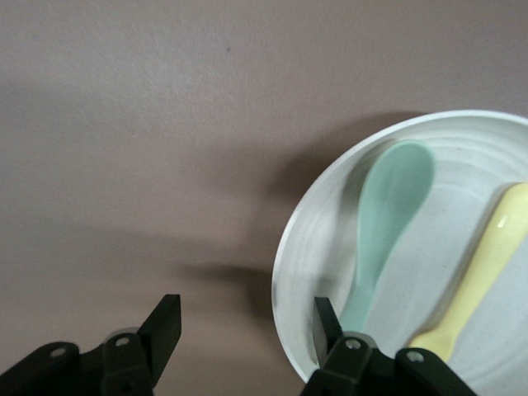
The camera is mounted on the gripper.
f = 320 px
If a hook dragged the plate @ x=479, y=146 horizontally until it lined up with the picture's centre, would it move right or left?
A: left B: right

A

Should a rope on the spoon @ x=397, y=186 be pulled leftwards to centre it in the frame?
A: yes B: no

A

